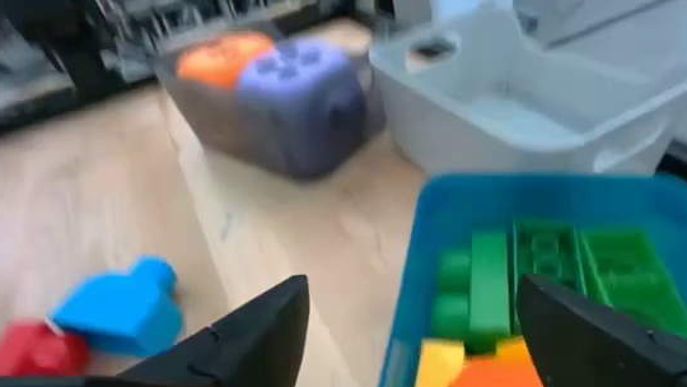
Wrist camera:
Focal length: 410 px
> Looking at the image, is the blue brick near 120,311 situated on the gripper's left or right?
left
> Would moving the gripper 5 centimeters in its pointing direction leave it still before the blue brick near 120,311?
yes
